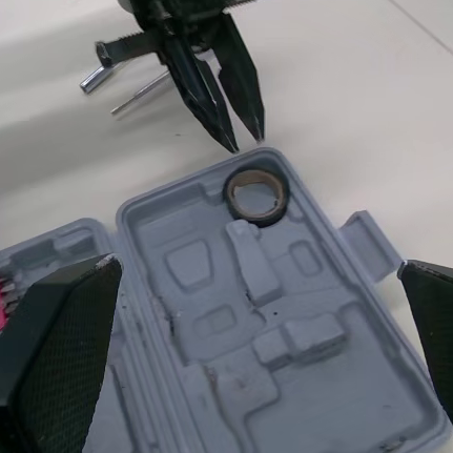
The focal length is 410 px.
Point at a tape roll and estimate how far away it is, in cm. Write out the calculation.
Pixel: (258, 183)
Opposite edges: (225, 197), (287, 197)
Apparent size = 287 − 225 = 62 px
True size ≈ 4.0 cm
Depth = focal length × true size / apparent size = 410 × 4.0 / 62 = 26.5 cm
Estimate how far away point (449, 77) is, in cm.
33.4
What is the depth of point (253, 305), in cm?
24.2
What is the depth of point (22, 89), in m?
0.366
